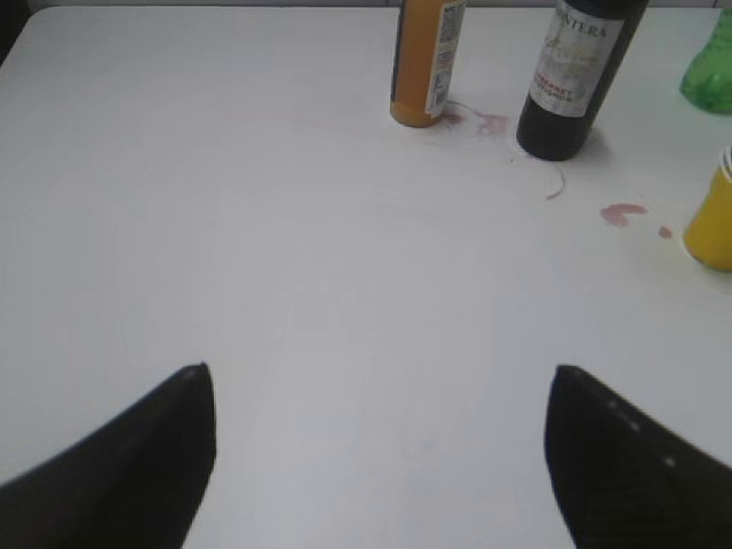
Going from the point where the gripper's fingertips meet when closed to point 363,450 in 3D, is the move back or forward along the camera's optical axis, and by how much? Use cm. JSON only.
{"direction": "forward", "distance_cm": 20.5}

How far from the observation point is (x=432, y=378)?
1.164 ft

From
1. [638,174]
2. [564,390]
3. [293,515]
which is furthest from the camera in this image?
[638,174]

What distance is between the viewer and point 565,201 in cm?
45.7

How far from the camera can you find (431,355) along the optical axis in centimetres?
36.5

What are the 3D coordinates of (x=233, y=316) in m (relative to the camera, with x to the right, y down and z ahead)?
(-0.091, 0.040, 0.378)

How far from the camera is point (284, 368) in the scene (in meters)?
0.35

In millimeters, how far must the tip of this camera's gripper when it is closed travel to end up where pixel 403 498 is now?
215

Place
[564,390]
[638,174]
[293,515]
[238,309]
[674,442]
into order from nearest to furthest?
[674,442] → [564,390] → [293,515] → [238,309] → [638,174]

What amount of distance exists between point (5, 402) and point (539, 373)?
0.33 m

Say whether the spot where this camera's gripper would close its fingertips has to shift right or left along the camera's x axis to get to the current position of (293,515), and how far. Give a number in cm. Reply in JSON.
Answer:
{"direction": "left", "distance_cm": 4.3}

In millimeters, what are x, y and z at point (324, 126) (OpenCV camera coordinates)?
(-41, -118, 506)

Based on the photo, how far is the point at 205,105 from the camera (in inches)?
20.32

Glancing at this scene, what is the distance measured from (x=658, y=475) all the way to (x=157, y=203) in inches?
16.57

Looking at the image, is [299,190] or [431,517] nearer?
[431,517]

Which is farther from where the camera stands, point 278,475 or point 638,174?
point 638,174

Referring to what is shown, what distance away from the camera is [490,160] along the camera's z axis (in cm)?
48.5

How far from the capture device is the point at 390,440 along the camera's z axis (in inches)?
12.95

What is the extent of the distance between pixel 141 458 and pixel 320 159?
409 millimetres

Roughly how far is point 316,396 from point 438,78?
280mm

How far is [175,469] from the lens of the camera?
9.8cm

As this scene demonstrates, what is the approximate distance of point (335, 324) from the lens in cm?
37.7

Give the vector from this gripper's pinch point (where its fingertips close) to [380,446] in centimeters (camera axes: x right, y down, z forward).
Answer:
(0.4, 7.7, 20.7)

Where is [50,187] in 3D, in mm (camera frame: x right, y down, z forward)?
(-250, -55, 444)

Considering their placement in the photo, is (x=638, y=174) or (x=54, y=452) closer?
(x=54, y=452)

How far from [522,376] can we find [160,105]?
0.39 metres

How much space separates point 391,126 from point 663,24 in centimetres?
37.2
